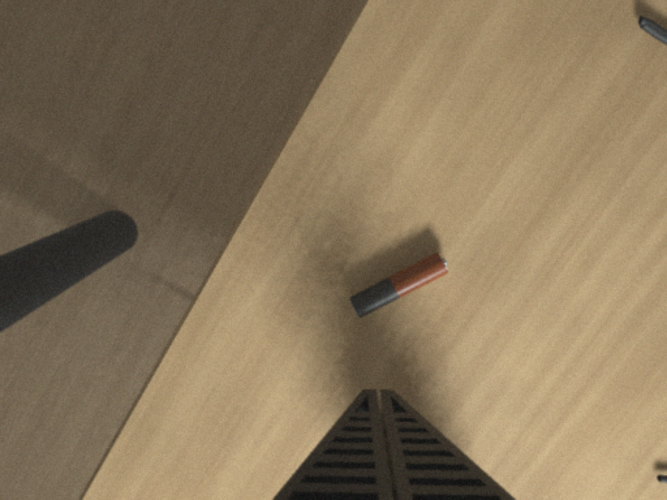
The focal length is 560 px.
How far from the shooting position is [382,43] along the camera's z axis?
230 mm

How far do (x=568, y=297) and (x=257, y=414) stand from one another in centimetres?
15.5

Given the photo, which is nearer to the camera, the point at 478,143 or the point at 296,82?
the point at 478,143

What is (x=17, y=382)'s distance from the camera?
1.24 meters

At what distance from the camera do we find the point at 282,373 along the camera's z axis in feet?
0.86

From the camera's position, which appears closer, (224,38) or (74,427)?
(224,38)

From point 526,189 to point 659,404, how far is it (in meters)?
0.12

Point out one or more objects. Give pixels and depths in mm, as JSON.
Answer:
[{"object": "battery", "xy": [399, 284], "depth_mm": 243}]

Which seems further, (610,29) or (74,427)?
(74,427)

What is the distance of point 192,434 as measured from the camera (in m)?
0.27

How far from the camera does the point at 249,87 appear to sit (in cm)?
109.4

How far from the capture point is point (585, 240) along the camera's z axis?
0.816 feet

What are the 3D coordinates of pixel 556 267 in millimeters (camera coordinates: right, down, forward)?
(100, 8, 252)

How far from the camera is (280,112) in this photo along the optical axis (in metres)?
1.10

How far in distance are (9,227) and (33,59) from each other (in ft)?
1.12

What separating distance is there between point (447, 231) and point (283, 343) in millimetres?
91

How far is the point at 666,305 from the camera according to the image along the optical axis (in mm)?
256

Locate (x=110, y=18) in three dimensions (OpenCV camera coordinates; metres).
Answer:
(-0.424, -0.439, 1.065)
